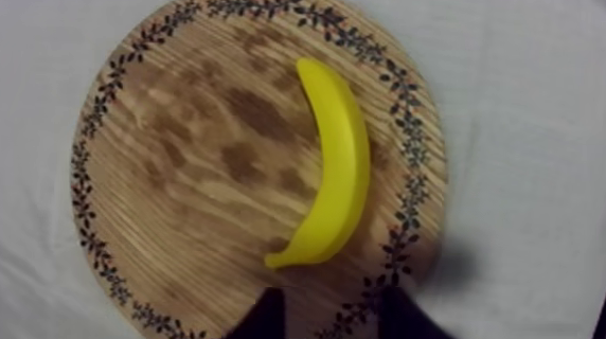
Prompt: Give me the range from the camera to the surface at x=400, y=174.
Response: ~293 mm.

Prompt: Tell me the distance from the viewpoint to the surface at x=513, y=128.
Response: ~282 mm.

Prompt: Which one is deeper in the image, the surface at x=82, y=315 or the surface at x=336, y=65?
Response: The surface at x=82, y=315.

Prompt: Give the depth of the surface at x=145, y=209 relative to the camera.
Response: ~352 mm.

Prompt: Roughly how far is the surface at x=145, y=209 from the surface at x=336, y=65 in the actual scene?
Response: ~209 mm.

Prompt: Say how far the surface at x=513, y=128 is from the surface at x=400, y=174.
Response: ~96 mm.

